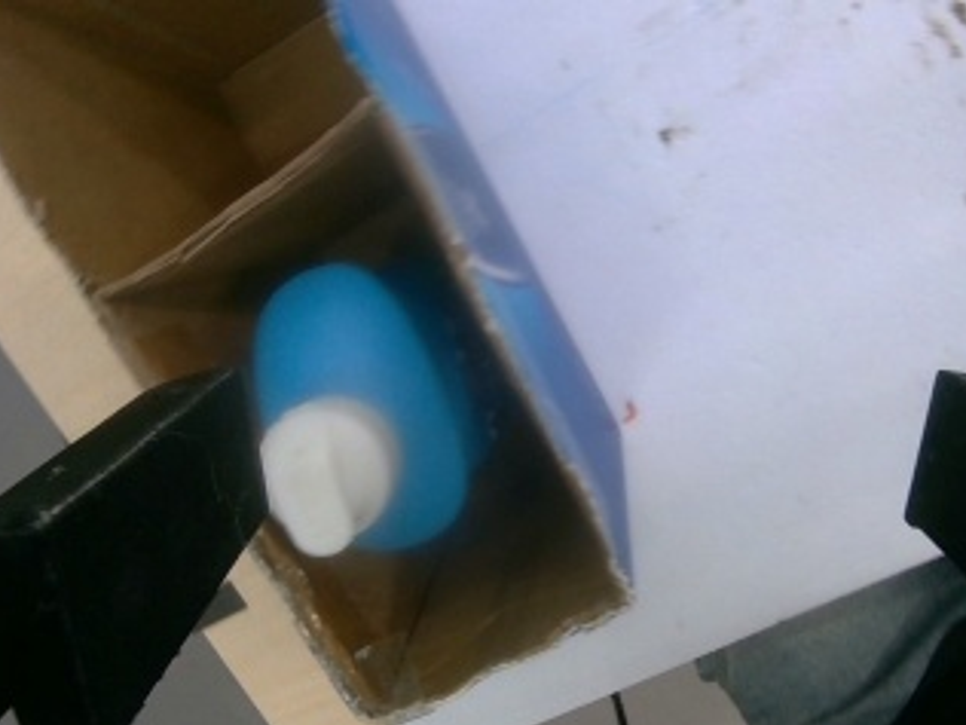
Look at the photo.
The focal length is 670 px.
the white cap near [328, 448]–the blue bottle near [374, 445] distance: 1.2 cm
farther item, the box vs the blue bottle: the box
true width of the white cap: 3.2 cm
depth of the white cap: 14.6 cm
